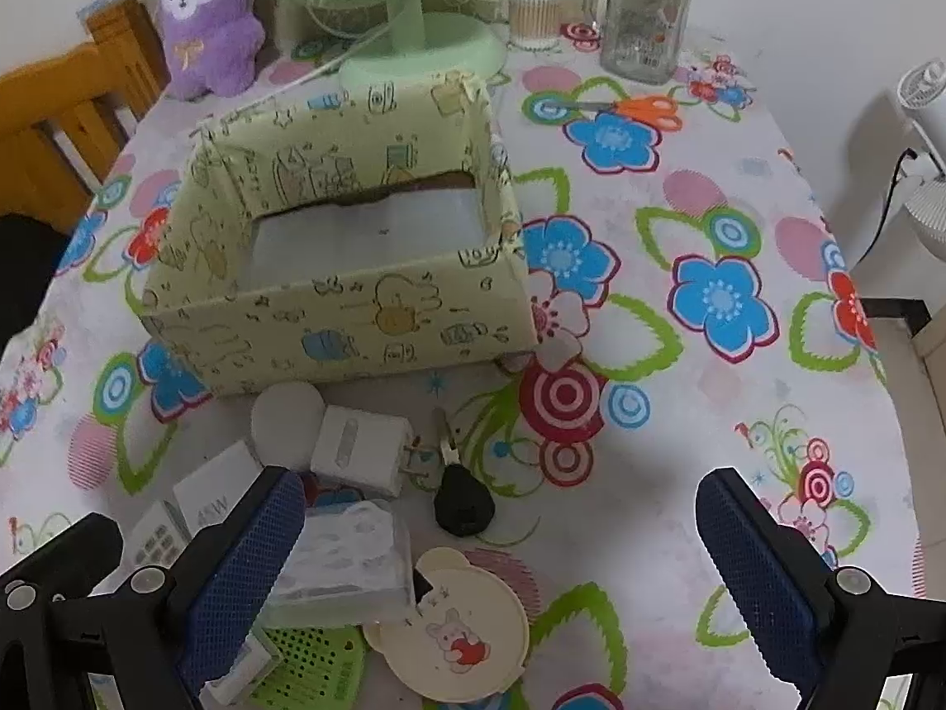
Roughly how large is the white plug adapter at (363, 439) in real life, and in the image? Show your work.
Real span ≈ 4.1 cm
Opposite edges: (353, 488), (369, 412)
Apparent span = sqrt((369 - 353)^2 + (488 - 412)^2) = 78 px
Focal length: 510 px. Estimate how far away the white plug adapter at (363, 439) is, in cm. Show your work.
Depth = focal length * real span / apparent span = 510 * 4.1 / 78 = 26.8 cm
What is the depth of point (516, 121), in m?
0.42
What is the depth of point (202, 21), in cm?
39.8
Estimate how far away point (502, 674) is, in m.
0.21
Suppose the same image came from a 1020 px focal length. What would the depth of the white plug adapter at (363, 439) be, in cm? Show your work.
Depth = focal length * real span / apparent span = 1020 * 4.1 / 78 = 53.6 cm
